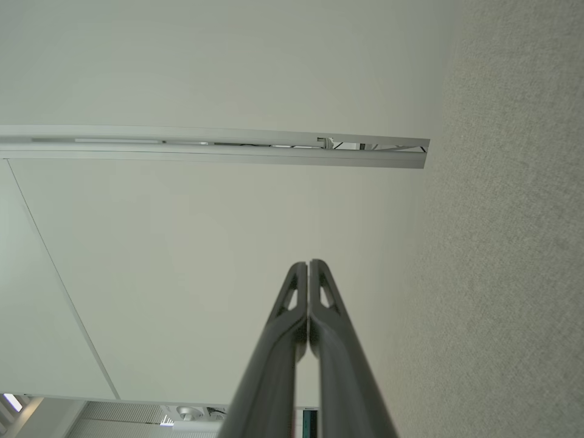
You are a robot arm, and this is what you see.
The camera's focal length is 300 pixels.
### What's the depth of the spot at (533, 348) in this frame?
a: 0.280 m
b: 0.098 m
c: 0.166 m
c

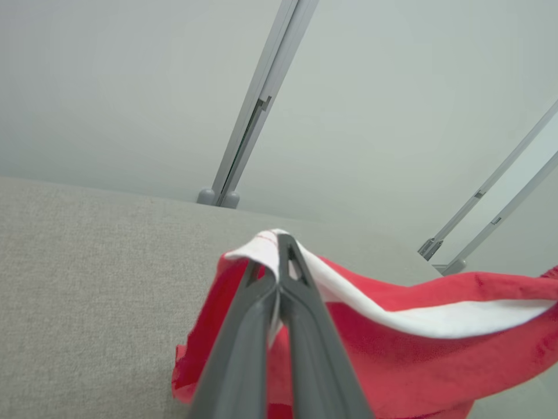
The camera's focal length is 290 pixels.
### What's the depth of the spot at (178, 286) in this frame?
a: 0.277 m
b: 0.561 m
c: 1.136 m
a

